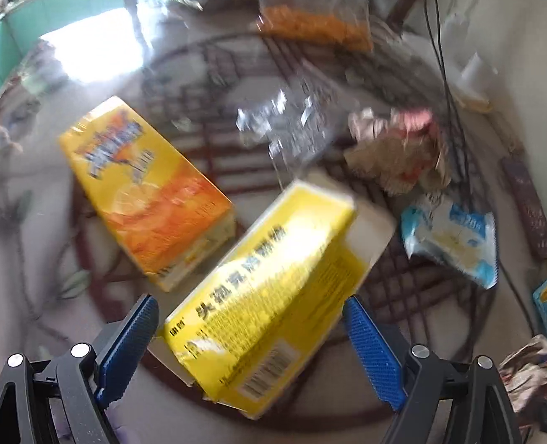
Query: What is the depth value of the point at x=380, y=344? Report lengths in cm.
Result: About 7.6cm from the camera.
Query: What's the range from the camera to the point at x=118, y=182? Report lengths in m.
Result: About 0.124m from the camera.
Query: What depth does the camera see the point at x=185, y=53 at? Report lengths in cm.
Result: 24.2cm, roughly.
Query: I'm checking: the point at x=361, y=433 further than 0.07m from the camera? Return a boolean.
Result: True
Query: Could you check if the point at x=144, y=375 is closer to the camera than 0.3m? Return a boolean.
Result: True
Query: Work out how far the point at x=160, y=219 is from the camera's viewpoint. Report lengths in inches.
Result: Somewhere near 4.7in.
